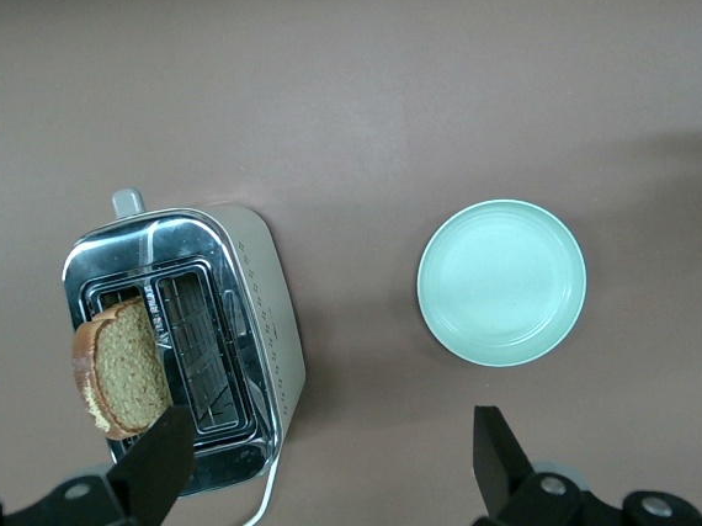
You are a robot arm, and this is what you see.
- What's the approach distance from the fingertips to the blue plate at <501, 270>? Use a full sentence.
- The forward distance from the fingertips along the approach axis to the blue plate at <501, 270> is 41.0 centimetres.
- The blue plate at <501, 270>, left of the hand or right of it? Use a full sentence.
- To grasp the blue plate at <501, 270>, the jaws have to slide right.
- To point the jaws dead-on at the toaster at <203, 267>, how much should they move horizontally and vertically in the gripper's frame? Use a full sentence.
- The alignment correction needed for the toaster at <203, 267> in the gripper's frame is 12.4 centimetres to the left and 1.5 centimetres up.
- sideways offset the bread slice at <118, 371> vs gripper
Use a full sentence.
- Lining my fingers up with the bread slice at <118, 371> takes a sideways move of 18.7 centimetres to the left.
- Given the gripper's current pointing direction, how far ahead of the fingertips is the bread slice at <118, 371>? Use a full sentence.
- Along the tool axis, the bread slice at <118, 371> sits beyond the tool tip by 21.0 centimetres.
